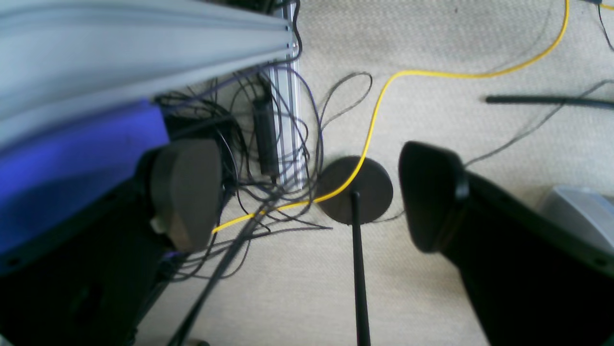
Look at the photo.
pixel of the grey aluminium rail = <120, 43>
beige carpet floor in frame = yes
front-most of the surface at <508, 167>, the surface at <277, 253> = the surface at <508, 167>
